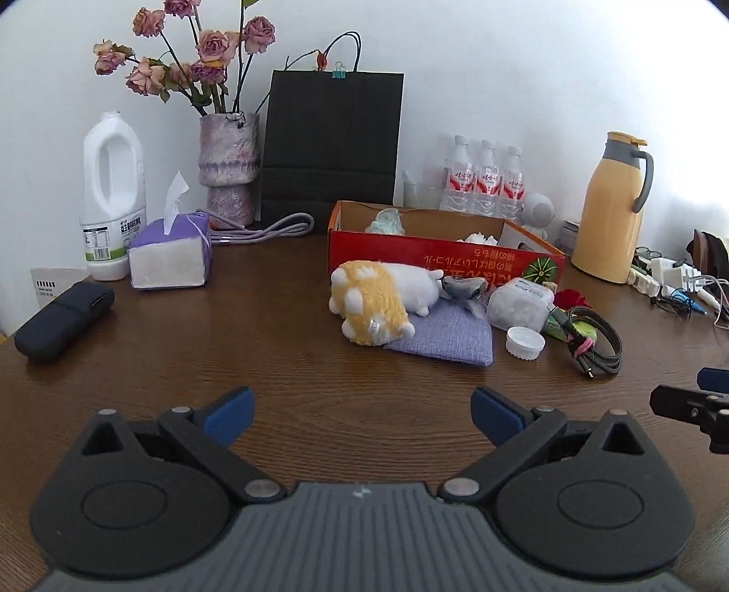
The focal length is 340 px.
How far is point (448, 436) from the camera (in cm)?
21.5
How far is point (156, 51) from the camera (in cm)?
52.4
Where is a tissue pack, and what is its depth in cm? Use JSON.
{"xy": [176, 260], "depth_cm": 36.4}
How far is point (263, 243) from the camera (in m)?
0.569
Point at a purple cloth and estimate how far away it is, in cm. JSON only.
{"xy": [449, 334], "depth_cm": 31.1}
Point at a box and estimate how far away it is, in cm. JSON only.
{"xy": [428, 245], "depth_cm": 40.1}
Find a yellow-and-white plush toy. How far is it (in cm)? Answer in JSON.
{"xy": [373, 297], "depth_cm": 28.5}
